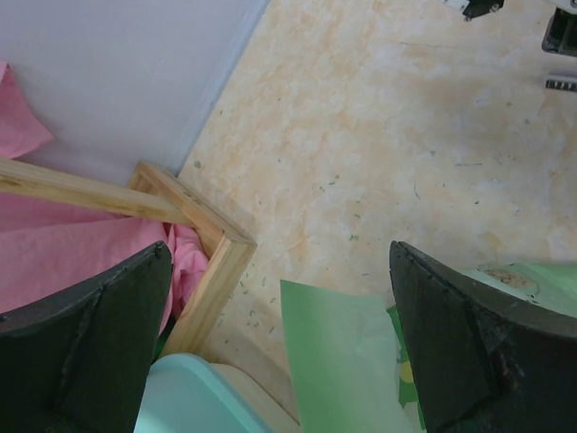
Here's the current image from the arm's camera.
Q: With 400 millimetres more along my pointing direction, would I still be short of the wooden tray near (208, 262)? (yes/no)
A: no
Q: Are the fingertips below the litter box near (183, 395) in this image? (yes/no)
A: no
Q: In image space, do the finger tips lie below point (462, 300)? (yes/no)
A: no
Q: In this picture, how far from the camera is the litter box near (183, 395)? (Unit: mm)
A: 356 millimetres
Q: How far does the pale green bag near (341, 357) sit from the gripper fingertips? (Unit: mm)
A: 123 millimetres
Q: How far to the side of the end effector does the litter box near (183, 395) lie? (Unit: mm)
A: 92 millimetres to the left
